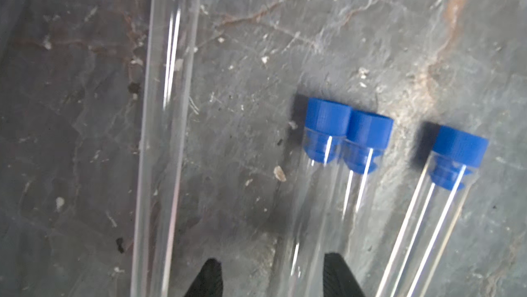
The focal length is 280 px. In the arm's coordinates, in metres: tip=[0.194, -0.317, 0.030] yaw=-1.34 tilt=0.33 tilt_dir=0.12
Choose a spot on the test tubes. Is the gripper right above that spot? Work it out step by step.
Test tubes: pixel (307, 222)
Where the gripper would land: (268, 244)
Gap right in the image ≈ 0.015 m
Gap up in the image ≈ 0.009 m
Image right, in the arm's axes = (cos(yaw), sin(yaw)) = (cos(-1.34), sin(-1.34)) = (0.229, -0.973)
Image up, in the arm's axes = (-sin(yaw), cos(yaw)) = (0.973, 0.229)
Move = gap right * image right + gap up * image up = 0.015 * (0.229, -0.973) + 0.009 * (0.973, 0.229) = (0.012, -0.013) m
Target = tip + move = (0.194, -0.317) + (0.012, -0.013) = (0.206, -0.330) m
Distance to move = sqrt(0.012^2 + (-0.013)^2) = 0.018 m
Lined up (within 0.02 m)? 0.018 < 0.02, so yes
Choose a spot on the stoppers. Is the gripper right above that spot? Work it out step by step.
Stoppers: pixel (326, 123)
Where the gripper would land: (268, 244)
Gap right in the image ≈ 0.019 m
Gap up in the image ≈ 0.049 m
Image right, in the arm's axes = (cos(yaw), sin(yaw)) = (cos(-1.34), sin(-1.34)) = (0.229, -0.973)
Image up, in the arm's axes = (-sin(yaw), cos(yaw)) = (0.973, 0.229)
Move = gap right * image right + gap up * image up = 0.019 * (0.229, -0.973) + 0.049 * (0.973, 0.229) = (0.052, -0.007) m
Target = tip + move = (0.194, -0.317) + (0.052, -0.007) = (0.246, -0.324) m
Distance to move = sqrt(0.052^2 + (-0.007)^2) = 0.052 m
Lined up (within 0.02 m)? 0.052 >= 0.02, so no
